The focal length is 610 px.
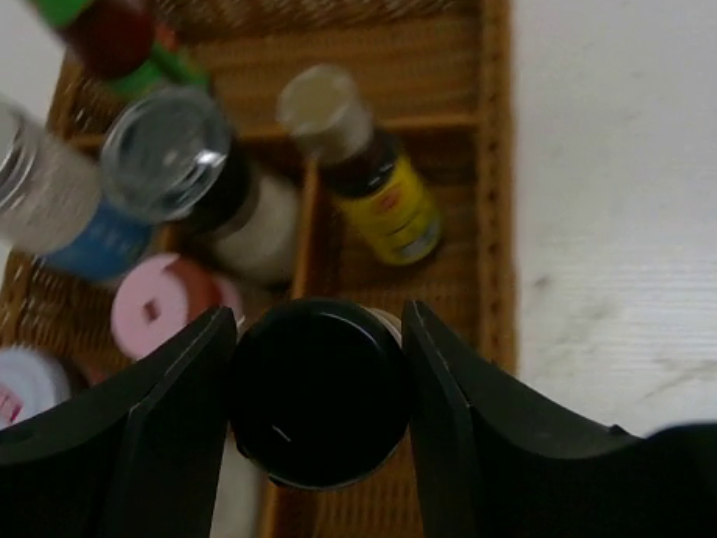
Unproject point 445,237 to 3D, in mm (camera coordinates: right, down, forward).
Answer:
(49, -18, 347)

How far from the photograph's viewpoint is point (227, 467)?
0.268m

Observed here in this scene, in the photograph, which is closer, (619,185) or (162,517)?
(162,517)

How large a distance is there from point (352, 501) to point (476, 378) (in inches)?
9.67

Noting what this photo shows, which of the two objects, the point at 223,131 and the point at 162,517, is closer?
the point at 162,517

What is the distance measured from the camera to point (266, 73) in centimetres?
41.5

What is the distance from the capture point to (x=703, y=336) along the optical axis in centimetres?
30.7

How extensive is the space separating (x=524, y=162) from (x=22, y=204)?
0.266 m

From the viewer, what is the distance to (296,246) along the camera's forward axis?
33.6 cm

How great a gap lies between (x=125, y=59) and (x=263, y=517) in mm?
251

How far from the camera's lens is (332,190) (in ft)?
0.857

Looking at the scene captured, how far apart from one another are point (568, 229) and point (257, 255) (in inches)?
6.71

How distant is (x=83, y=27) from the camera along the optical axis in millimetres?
306

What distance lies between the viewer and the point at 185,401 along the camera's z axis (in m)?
0.101

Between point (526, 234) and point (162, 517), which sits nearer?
point (162, 517)

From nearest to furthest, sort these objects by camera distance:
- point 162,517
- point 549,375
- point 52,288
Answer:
point 162,517 → point 549,375 → point 52,288

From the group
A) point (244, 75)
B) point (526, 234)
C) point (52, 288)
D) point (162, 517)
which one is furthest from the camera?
point (244, 75)

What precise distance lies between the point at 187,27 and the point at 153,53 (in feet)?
0.312

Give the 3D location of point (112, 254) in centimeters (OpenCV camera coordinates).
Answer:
(-13.5, -0.8, 33.2)

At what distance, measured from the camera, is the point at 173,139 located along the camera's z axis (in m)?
0.253

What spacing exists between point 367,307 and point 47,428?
274 millimetres

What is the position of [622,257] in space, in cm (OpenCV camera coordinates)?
(14.0, -0.7, 32.8)

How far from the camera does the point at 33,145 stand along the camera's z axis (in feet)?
0.872
